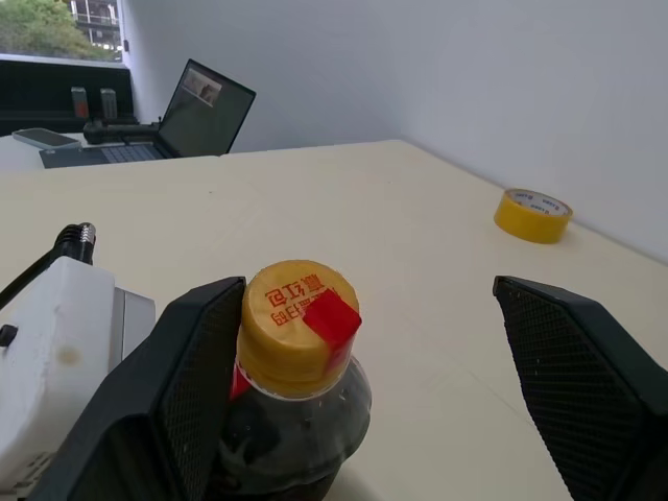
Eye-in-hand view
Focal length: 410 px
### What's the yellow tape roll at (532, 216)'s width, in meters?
0.08 m, roughly.

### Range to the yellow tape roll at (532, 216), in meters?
Its depth is about 0.50 m.

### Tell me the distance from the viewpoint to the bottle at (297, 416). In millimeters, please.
Somewhere near 114 mm.

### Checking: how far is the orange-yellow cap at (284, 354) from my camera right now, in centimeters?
Estimated at 9 cm.

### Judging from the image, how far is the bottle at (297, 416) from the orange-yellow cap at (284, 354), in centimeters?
That's roughly 3 cm.

